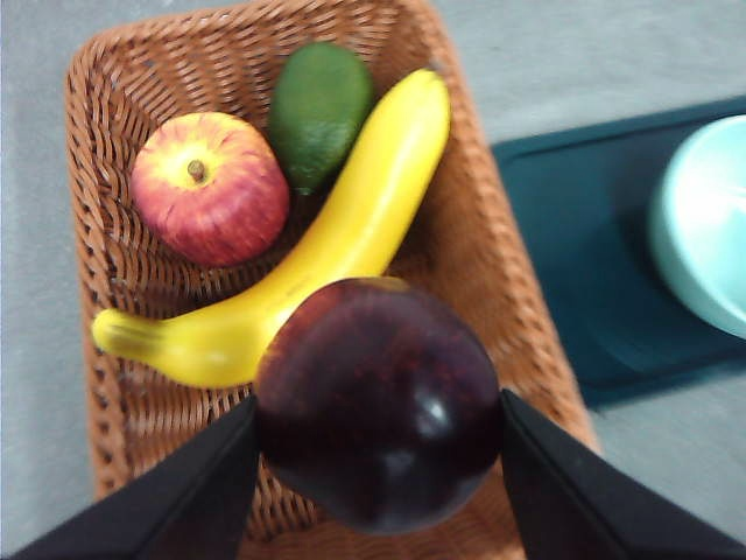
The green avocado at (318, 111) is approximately 4.6 centimeters in width.
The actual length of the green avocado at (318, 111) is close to 7.4 centimeters.
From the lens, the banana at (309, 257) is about 25.3 centimeters away.
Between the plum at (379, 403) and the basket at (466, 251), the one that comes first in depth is the plum.
